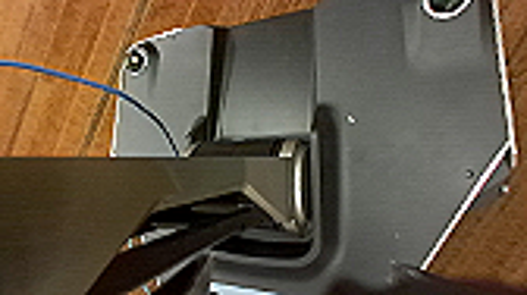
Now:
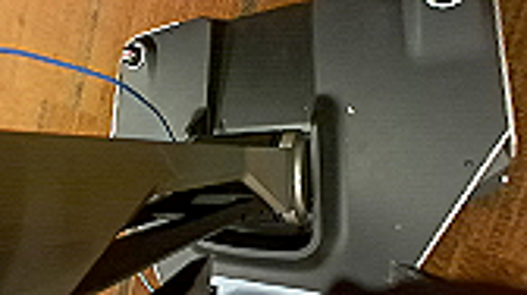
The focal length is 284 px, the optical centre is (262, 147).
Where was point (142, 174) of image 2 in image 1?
moved
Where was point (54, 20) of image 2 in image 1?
out of view
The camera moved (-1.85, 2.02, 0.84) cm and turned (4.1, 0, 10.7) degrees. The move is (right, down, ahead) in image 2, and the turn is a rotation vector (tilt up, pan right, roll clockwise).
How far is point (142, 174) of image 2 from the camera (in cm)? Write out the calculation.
Same point in image 1: it moved, so can't triangulate
Estimated depth ~ 14.9 cm
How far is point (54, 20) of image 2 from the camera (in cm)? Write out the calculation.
Same point in image 1: out of view, so can't triangulate
Estimated depth ~ 110.1 cm
